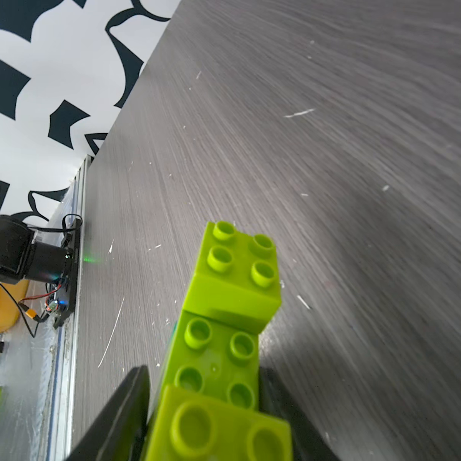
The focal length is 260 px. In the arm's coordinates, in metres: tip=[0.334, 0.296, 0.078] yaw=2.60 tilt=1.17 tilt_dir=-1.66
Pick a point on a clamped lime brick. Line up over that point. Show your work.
Clamped lime brick: pixel (232, 250)
Going straight down, the gripper lands at: (296, 382)
Gap right in the image ~ 0.022 m (measured in the arm's xy plane; from this camera angle, the point appears left of the landing spot)
Gap up in the image ~ 0.039 m
Image right, in the arm's axes = (cos(yaw), sin(yaw)) = (cos(2.60), sin(2.60)) = (-0.857, 0.516)
Image up, in the arm's axes = (-sin(yaw), cos(yaw)) = (-0.516, -0.857)
Move = gap right * image right + gap up * image up = 0.022 * (-0.857, 0.516) + 0.039 * (-0.516, -0.857) = (-0.039, -0.022) m
New position = tip + move = (0.334, 0.296) + (-0.039, -0.022) = (0.295, 0.274) m
Distance to move = sqrt((-0.039)**2 + (-0.022)**2) = 0.045 m
Already lined up (within 0.02 m)? 0.045 >= 0.02, so no
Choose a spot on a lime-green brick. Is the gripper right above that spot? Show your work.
Lime-green brick: pixel (211, 363)
Going straight down, the gripper lands at: (296, 382)
Gap right in the image ~ 0.013 m (measured in the arm's xy plane; from this camera angle, the point appears left of the landing spot)
Gap up in the image ~ 0.004 m
Image right, in the arm's axes = (cos(yaw), sin(yaw)) = (cos(2.60), sin(2.60)) = (-0.857, 0.516)
Image up, in the arm's axes = (-sin(yaw), cos(yaw)) = (-0.516, -0.857)
Move = gap right * image right + gap up * image up = 0.013 * (-0.857, 0.516) + 0.004 * (-0.516, -0.857) = (-0.013, 0.003) m
New position = tip + move = (0.334, 0.296) + (-0.013, 0.003) = (0.321, 0.299) m
Distance to move = sqrt((-0.013)**2 + 0.003**2) = 0.013 m
Lined up (within 0.02 m)? 0.013 < 0.02, so yes
